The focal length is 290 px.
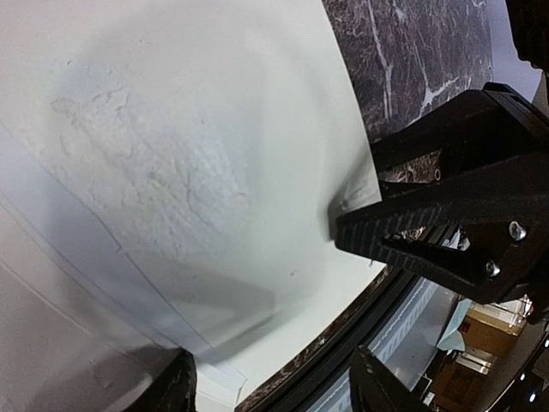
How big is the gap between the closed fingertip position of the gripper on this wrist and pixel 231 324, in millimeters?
21

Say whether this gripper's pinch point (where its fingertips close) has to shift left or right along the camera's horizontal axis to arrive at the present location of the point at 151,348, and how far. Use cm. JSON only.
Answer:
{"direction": "left", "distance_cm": 3.9}

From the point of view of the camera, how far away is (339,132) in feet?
0.361

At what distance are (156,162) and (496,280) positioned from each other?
0.409 ft

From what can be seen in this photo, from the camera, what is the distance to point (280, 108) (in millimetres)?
89

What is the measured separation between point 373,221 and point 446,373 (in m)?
5.735

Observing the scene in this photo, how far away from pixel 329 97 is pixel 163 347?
4.10 inches

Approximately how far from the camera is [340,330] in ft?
0.541

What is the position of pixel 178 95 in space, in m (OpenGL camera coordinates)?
(-0.022, 0.028, -0.068)

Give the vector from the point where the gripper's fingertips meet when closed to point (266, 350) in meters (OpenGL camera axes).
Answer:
(-0.003, -0.009, -0.027)

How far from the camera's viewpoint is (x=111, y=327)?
0.233 feet

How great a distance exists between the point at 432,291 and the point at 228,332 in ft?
0.969

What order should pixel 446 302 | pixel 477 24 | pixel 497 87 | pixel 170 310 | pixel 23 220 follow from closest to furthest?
pixel 23 220, pixel 170 310, pixel 497 87, pixel 477 24, pixel 446 302

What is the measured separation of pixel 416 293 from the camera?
245 mm

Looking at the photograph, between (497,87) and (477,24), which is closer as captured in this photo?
(497,87)

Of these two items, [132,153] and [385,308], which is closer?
[132,153]

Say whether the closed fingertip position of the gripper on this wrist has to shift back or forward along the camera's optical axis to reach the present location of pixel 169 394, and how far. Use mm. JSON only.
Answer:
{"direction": "back", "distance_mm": 28}

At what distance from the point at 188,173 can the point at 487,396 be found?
18.826 feet

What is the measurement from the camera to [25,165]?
4.9 cm

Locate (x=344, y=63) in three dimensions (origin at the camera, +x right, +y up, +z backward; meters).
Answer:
(0.032, 0.060, -0.111)

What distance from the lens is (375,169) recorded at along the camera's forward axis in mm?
122

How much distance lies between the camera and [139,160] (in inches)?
2.59

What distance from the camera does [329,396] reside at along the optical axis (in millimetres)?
183

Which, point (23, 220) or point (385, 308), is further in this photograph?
point (385, 308)

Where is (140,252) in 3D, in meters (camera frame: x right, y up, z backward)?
(-0.033, -0.012, -0.072)

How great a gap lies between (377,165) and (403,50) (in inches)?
3.49

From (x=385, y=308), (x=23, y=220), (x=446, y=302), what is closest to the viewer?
(x=23, y=220)
